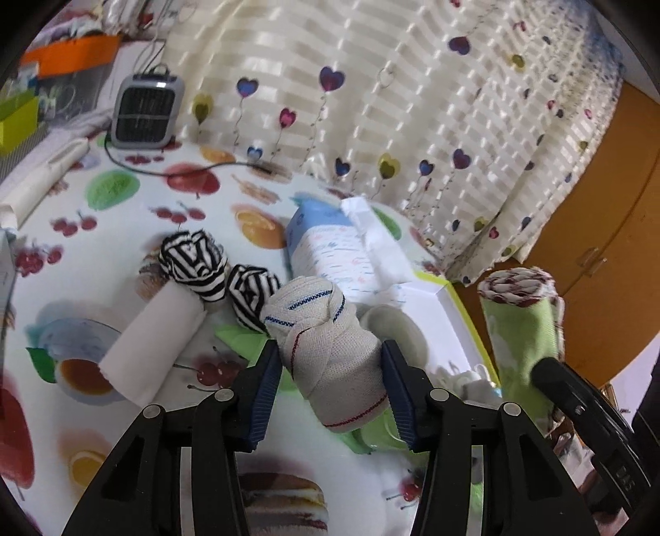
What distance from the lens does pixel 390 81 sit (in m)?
0.44

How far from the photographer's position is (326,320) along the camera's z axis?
113 millimetres

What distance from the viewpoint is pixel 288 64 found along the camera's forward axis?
39.0 cm

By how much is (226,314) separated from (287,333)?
120 millimetres

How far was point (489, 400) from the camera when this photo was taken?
18.1cm

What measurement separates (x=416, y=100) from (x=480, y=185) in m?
0.39

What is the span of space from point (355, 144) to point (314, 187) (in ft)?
0.70

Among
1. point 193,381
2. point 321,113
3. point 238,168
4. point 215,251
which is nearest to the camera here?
point 193,381

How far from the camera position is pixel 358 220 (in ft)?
0.90

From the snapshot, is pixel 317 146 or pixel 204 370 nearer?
pixel 204 370

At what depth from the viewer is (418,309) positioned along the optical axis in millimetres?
354

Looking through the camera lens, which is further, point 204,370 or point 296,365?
point 204,370

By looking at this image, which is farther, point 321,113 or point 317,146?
point 317,146

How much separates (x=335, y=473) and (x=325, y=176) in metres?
0.64

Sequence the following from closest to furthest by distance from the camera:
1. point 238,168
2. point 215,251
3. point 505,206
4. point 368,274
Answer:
point 215,251 → point 368,274 → point 238,168 → point 505,206

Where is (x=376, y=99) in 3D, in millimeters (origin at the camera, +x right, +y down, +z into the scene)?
(111, -423, 480)

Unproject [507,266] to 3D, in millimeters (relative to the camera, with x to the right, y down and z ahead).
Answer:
(754, -58, 884)

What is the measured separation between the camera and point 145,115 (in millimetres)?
256

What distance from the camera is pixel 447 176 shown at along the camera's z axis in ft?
2.29

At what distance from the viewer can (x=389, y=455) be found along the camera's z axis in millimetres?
185

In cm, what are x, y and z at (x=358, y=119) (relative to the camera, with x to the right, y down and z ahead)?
(7.0, -38.3, 51.7)

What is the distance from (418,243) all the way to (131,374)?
52.9 centimetres

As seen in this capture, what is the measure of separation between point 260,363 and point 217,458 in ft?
0.17
